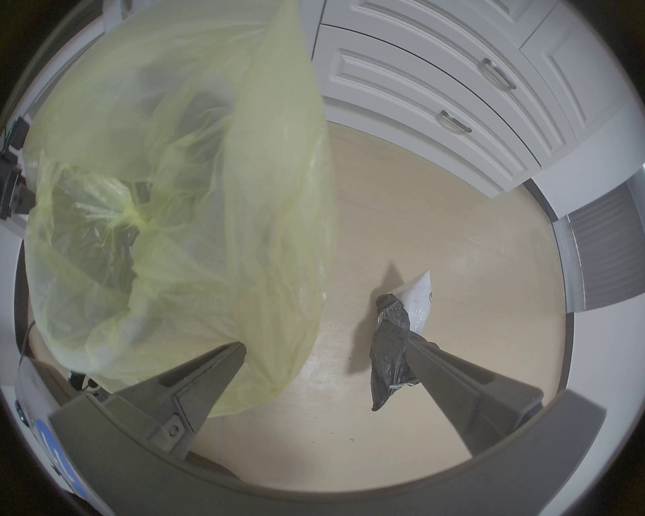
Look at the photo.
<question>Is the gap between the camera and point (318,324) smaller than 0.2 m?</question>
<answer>No.</answer>
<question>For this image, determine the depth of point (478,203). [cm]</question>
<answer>Its depth is about 49.8 cm.</answer>
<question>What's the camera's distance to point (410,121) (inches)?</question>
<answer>Point (410,121) sits about 14.6 in away.</answer>
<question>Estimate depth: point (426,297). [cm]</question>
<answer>About 25.6 cm from the camera.</answer>
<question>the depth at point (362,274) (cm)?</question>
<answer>It's about 33.2 cm away.</answer>
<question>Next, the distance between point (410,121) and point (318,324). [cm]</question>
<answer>Best guess: 55.4 cm.</answer>
